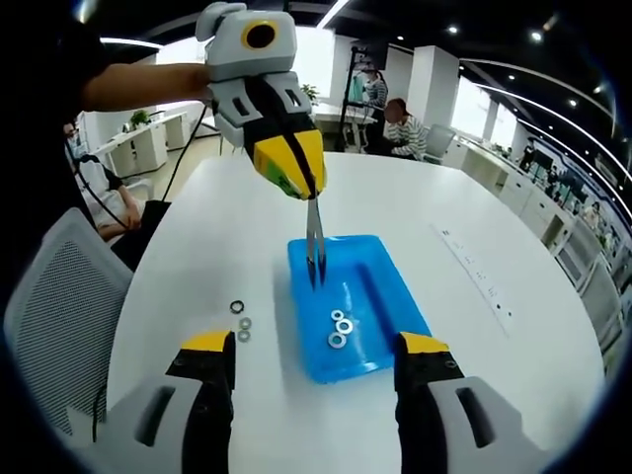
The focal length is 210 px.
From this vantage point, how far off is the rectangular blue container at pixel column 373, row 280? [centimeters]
About 27.4 cm.
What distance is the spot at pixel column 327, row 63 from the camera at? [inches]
About 116.0 in.
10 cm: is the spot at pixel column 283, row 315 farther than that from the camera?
Yes.
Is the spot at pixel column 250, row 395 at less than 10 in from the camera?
Yes.
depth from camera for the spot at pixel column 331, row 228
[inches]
About 14.5 in.
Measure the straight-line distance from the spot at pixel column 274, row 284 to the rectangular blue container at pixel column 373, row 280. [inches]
About 5.3 in.
